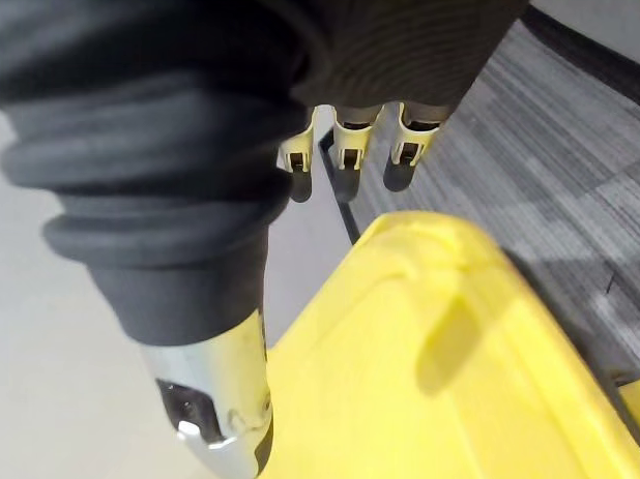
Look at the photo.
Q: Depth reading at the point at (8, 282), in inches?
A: 10.9
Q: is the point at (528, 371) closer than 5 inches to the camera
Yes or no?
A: No.
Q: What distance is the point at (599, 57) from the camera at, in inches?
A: 22.0
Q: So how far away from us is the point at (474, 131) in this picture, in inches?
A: 28.6
